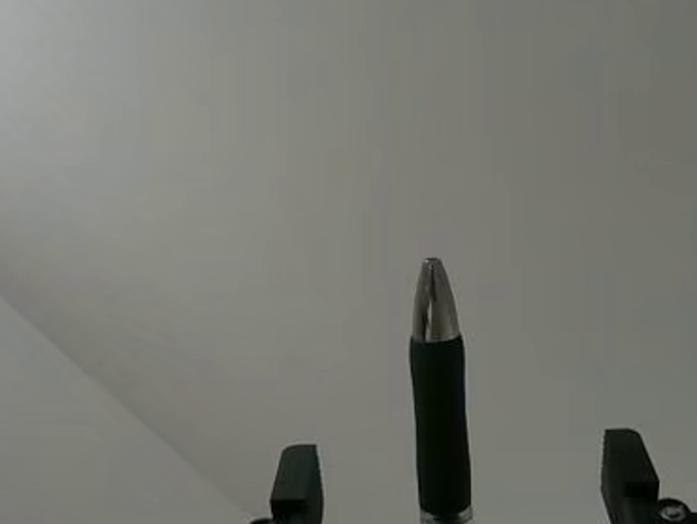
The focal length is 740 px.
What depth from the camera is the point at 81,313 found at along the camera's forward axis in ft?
2.36

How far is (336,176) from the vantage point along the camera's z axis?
1.254ft

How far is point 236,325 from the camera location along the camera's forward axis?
55.9 centimetres

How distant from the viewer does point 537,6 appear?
0.838 ft

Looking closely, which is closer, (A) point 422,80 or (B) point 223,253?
(A) point 422,80

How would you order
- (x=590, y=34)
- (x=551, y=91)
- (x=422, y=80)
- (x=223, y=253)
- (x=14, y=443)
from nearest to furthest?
1. (x=590, y=34)
2. (x=551, y=91)
3. (x=422, y=80)
4. (x=223, y=253)
5. (x=14, y=443)

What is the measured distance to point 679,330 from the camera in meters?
0.32

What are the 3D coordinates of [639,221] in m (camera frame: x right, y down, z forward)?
(0.120, -0.017, 0.293)

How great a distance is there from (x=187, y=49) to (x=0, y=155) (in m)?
0.27

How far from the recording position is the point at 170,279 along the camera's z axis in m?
0.57

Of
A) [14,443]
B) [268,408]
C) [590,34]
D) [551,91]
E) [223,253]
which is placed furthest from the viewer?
[14,443]

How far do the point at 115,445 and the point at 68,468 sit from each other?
0.04 meters

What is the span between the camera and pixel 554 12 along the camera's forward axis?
25.3 centimetres

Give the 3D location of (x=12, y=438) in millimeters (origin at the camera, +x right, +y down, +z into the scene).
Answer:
(-307, 162, 728)

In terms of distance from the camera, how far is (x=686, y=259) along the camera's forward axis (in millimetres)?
292

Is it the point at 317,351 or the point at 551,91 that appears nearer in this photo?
the point at 551,91

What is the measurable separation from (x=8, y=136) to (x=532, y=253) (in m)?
0.40

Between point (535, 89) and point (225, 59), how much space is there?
16.2 centimetres

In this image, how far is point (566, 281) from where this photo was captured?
0.34 meters

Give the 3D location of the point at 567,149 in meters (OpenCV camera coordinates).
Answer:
(0.088, -0.045, 0.290)

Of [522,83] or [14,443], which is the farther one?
[14,443]

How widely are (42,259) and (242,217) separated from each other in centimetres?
29.4

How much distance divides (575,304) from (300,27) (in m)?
0.18
